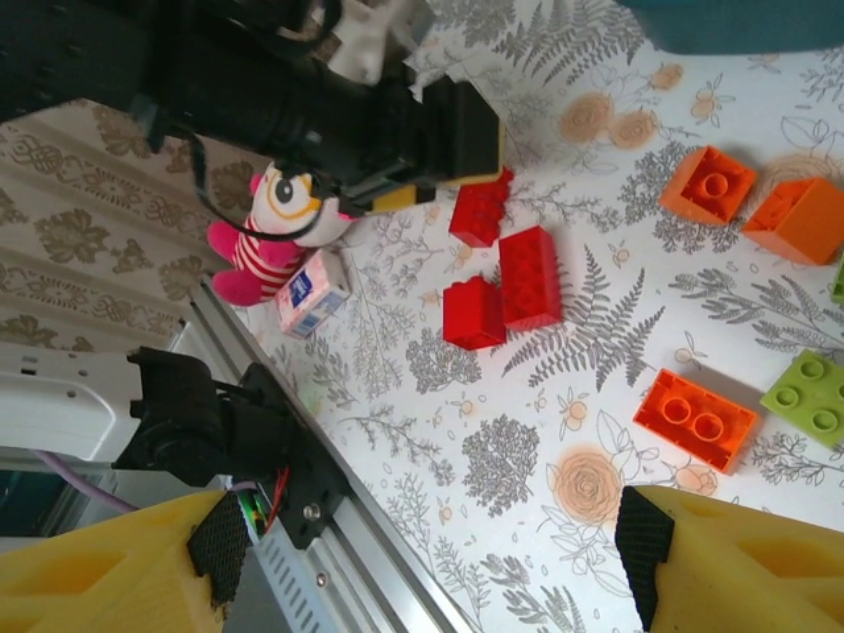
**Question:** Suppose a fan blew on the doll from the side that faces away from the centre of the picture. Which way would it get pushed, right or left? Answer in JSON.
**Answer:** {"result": "right"}

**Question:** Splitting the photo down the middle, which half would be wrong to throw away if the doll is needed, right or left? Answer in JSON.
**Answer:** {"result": "left"}

